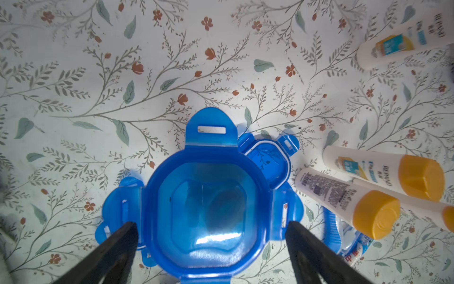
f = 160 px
Operator: How far away does the lid near x=377, y=209 sit from the point where this was shot?
Robot: 14.6cm.
Operator: Lateral offset, tool tip to the lid near x=377, y=209?
Robot: Right by 14.9cm.
